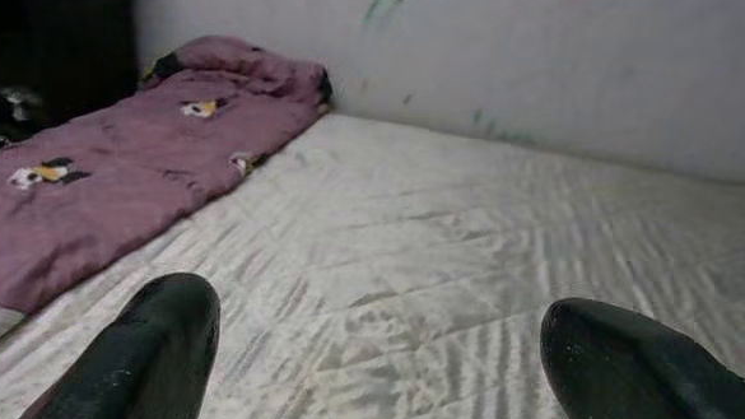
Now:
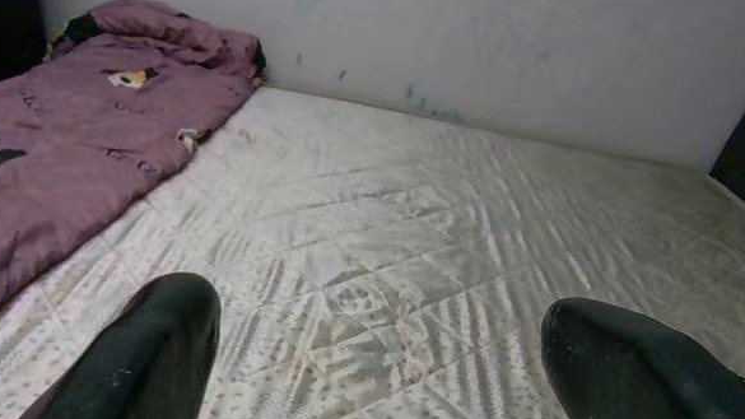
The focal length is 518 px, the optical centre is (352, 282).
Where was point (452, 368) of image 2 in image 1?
[469, 402]
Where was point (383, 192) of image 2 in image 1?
[431, 215]
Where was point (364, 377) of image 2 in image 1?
[367, 404]
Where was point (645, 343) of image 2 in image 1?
on the gripper
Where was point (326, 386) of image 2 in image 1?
[324, 410]
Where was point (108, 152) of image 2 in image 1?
[165, 173]
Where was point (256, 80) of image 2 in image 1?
[322, 107]
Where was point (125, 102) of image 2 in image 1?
[192, 129]
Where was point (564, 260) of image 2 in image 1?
[628, 291]
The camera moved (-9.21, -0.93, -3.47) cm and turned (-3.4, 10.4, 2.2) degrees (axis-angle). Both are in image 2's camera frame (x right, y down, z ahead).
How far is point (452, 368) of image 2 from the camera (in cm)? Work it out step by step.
Same point in image 1: (469, 402)
Lens distortion: small
Without the rotation = (469, 402) rotated by (3.4, -10.4, -2.2) degrees = (376, 365)
Parallax in x = 376 − 452 = -76 px
Pixels from centre = 376 − 352 = 24 px
Depth = (focal length × move right − pixels from centre × move ahead) ÷ parallax = (518 × (-9.21) − 24 × (-3.47)) ÷ (-76) = (-4770.78 − (-83.28)) ÷ (-76) = -4687.5 ÷ (-76) = 61.7 cm
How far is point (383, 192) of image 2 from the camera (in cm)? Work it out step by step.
Same point in image 1: (431, 215)
Lens distortion: small
Without the rotation = (431, 215) rotated by (3.4, -10.4, -2.2) degrees = (333, 183)
Parallax in x = 333 − 383 = -50 px
Pixels from centre = 333 − 352 = -19 px
Depth = (focal length × move right − pixels from centre × move ahead) ÷ parallax = (518 × (-9.21) − (-19) × (-3.47)) ÷ (-50) = (-4770.78 − 65.93) ÷ (-50) = -4836.71 ÷ (-50) = 96.7 cm
